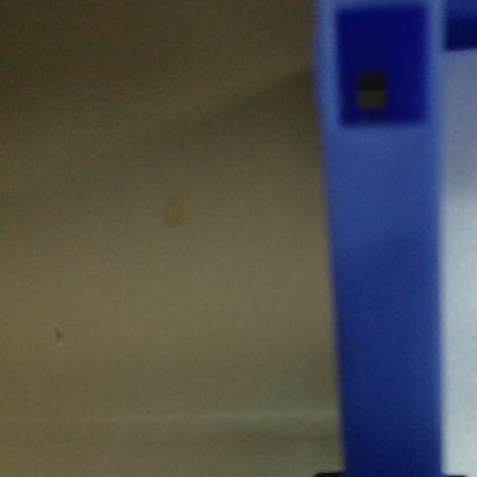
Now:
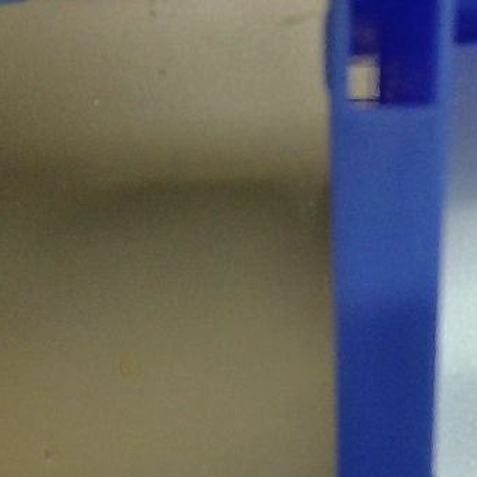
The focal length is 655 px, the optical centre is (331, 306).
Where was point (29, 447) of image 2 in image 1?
[30, 326]
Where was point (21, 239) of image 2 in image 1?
[23, 13]
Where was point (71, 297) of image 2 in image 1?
[93, 108]
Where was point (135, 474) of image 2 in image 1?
[174, 374]
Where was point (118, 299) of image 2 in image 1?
[160, 114]
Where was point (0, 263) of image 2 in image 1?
out of view
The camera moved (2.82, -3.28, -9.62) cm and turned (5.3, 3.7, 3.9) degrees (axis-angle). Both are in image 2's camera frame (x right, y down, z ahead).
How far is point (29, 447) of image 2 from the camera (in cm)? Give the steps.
Same point in image 1: (30, 326)
Lens distortion: small
With the camera's turn undone = (30, 326) rotated by (-5.3, -3.7, -3.9) degrees = (-22, 411)
Disparity in x = -22 - 29 = -51 px
Pixels from centre = -22 - 331 = -353 px
Depth = (focal length · move right - pixels from centre · move ahead) / disparity = (655 · 2.82 - (-353) · (-9.62)) / (-51) = (1847.1 - 3395.86) / (-51) = -1548.76 / (-51) = 30.4 cm
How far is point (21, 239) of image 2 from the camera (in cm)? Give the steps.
Same point in image 1: (23, 13)
Lens distortion: small
With the camera's turn undone = (23, 13) rotated by (-5.3, -3.7, -3.9) degrees = (-36, 97)
Disparity in y = 97 - 239 = -142 px
Pixels from centre = 97 - 306 = -209 px
Depth = (focal length · move down - pixels from centre · move ahead) / disparity = (655 · (-3.28) - (-209) · (-9.62)) / (-142) = (-2148.4 - 2010.58) / (-142) = -4158.98 / (-142) = 29.3 cm
